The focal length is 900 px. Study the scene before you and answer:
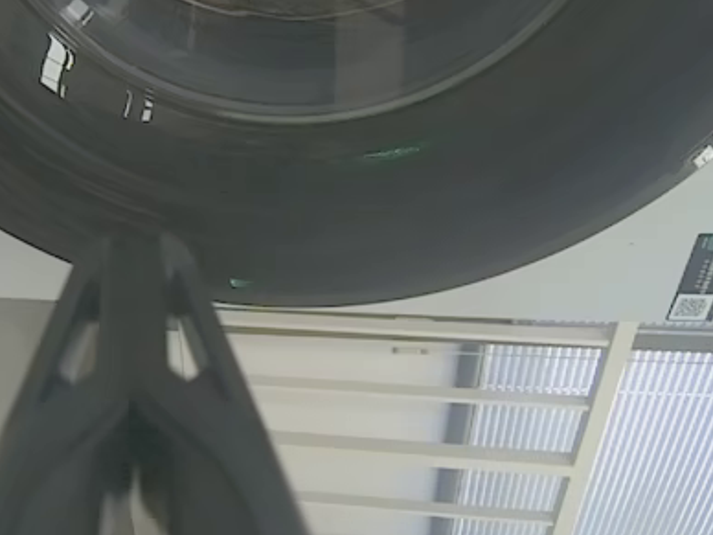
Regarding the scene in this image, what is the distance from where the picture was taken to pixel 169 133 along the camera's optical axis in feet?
1.345

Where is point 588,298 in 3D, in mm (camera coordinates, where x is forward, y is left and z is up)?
(519, -120, -14)

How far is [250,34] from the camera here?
16.60 inches

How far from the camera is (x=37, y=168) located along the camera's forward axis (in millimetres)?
397

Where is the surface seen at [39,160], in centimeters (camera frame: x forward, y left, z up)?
(39.5, 14.3, 4.6)

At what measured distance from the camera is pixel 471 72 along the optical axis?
41.3 cm

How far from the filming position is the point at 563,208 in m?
0.424

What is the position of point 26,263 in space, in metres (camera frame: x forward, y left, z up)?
(0.496, 0.185, -0.002)

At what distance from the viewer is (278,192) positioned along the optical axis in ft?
1.393

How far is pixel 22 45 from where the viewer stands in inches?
14.66

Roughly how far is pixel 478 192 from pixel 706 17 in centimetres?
11.6

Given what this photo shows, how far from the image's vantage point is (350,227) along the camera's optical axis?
431 mm

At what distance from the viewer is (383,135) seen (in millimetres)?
420
